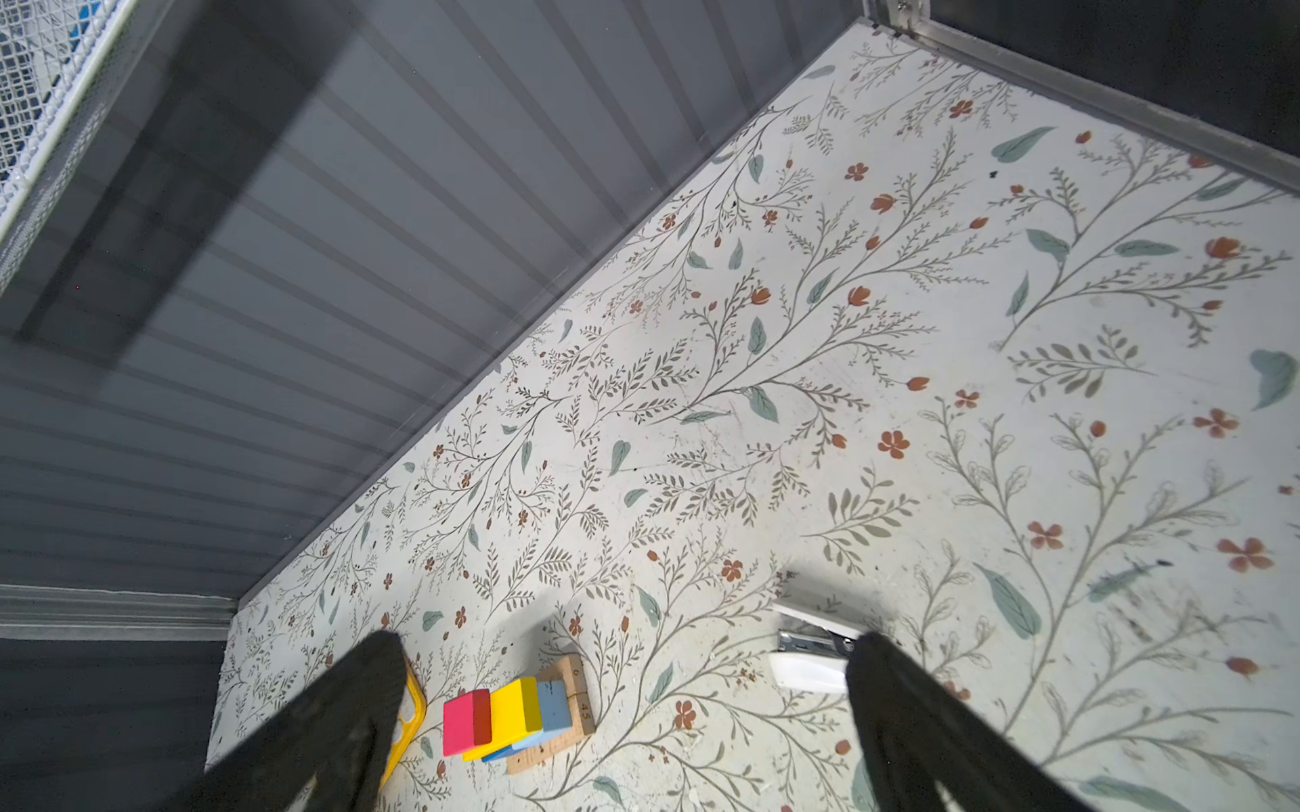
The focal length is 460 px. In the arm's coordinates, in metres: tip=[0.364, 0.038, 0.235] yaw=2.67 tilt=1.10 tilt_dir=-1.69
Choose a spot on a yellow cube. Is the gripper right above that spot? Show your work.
Yellow cube: at (516, 708)
Spot straight below the gripper: (836, 665)
Offset right in the image ≈ -0.195 m
Offset up in the image ≈ -0.020 m
Image right, in the arm's axes = (cos(yaw), sin(yaw)) = (cos(2.67), sin(2.67)) = (-0.891, 0.454)
Image up, in the arm's axes = (-sin(yaw), cos(yaw)) = (-0.454, -0.891)
Move = offset right * image right + offset up * image up = -0.195 * (-0.891, 0.454) + (-0.020) * (-0.454, -0.891) = (0.183, -0.071) m
Goal = tip + move = (0.364, 0.038) + (0.183, -0.071) = (0.547, -0.033) m
Distance to move = sqrt(0.183^2 + (-0.071)^2) = 0.196 m
Lined up (within 0.02 m)? 0.196 >= 0.02, so no
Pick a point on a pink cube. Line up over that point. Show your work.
Pink cube: at (467, 712)
Spot straight below the gripper: (836, 665)
Offset right in the image ≈ -0.225 m
Offset up in the image ≈ -0.021 m
Image right, in the arm's axes = (cos(yaw), sin(yaw)) = (cos(2.67), sin(2.67)) = (-0.891, 0.454)
Image up, in the arm's axes = (-sin(yaw), cos(yaw)) = (-0.454, -0.891)
Move = offset right * image right + offset up * image up = -0.225 * (-0.891, 0.454) + (-0.021) * (-0.454, -0.891) = (0.210, -0.083) m
Goal = tip + move = (0.364, 0.038) + (0.210, -0.083) = (0.574, -0.045) m
Distance to move = sqrt(0.210^2 + (-0.083)^2) = 0.226 m
Lined up before moving (within 0.02 m)? 0.226 >= 0.02, so no
